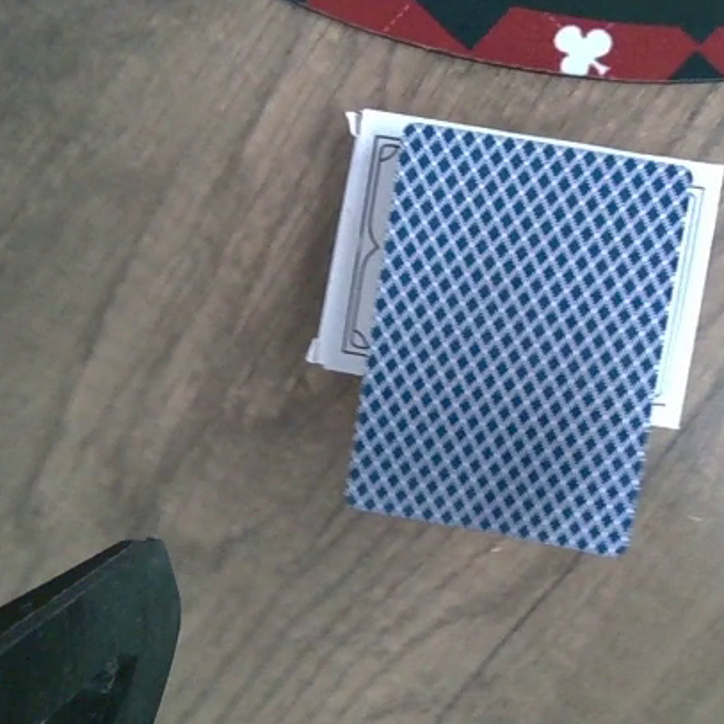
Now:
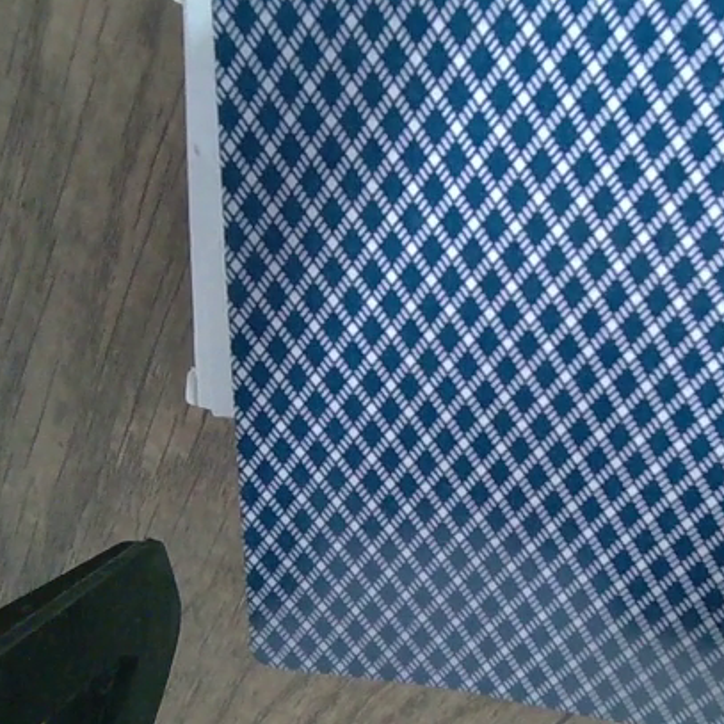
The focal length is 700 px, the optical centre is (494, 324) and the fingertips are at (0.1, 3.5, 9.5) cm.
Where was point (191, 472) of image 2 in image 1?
[277, 427]
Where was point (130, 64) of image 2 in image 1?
[296, 165]
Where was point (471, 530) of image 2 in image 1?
[484, 443]
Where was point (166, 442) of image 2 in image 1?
[264, 404]
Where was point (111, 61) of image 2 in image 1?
[284, 161]
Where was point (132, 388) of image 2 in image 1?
[249, 364]
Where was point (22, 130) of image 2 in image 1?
[217, 195]
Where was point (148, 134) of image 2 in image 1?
[298, 205]
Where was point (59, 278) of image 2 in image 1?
[217, 287]
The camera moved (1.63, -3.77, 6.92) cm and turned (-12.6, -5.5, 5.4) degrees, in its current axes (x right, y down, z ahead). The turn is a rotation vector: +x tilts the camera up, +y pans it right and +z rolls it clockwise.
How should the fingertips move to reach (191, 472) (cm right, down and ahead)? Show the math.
Same point in image 1: (277, 427)
Lens distortion: small
Without the rotation = (277, 427) rotated by (12.6, 5.5, -5.4) degrees = (354, 288)
Shift in y = 288 − 472 = -184 px
Pixels from centre = 288 − 324 = -36 px
Depth = (focal length × move down − pixels from centre × move ahead) / shift = (700 × (-3.77) − (-36) × 6.92) / (-184) = (-2639 − (-249.12)) / (-184) = -2389.88 / (-184) = 13.0 cm
Right of the camera = (x − centre x) × depth / focal length = (191 − 494) × 13.0 / 700 = -5.6 cm
Down from the camera = (y − centre y) × depth / focal length = (472 − 324) × 13.0 / 700 = 2.7 cm
From the fingertips = (right, down, depth) − fingertips = (-5.6, 2.7, 13.0) − (0.1, 3.5, 9.5) = (-5.7, -0.8, 3.5) cm
Would closing now pinch that exact spot? no
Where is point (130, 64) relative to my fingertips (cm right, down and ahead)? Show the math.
Same point in image 1: (296, 165)
Lens distortion: small
Without the rotation = (296, 165) rotated by (12.6, 5.5, -5.4) degrees = (333, 16)
Shift in x = 333 − 130 = 203 px
Pixels from centre = 333 − 494 = -161 px
Depth = (focal length × move right − pixels from centre × move ahead) / shift = (700 × 1.63 − (-161) × 6.92) / 203 = (1141 − (-1114.12)) / 203 = 2255.12 / 203 = 11.1 cm
Right of the camera = (x − centre x) × depth / focal length = (130 − 494) × 11.1 / 700 = -5.8 cm
Down from the camera = (y − centre y) × depth / focal length = (64 − 324) × 11.1 / 700 = -4.1 cm
From the fingertips = (right, down, depth) − fingertips = (-5.8, -4.1, 11.1) − (0.1, 3.5, 9.5) = (-5.9, -7.6, 1.6) cm
Would closing now pinch that exact spot? no
